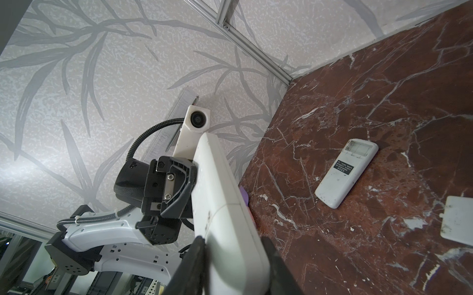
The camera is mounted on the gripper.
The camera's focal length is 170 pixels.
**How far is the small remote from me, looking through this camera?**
approx. 31.3 centimeters

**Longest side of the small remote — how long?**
approx. 13.5 centimeters

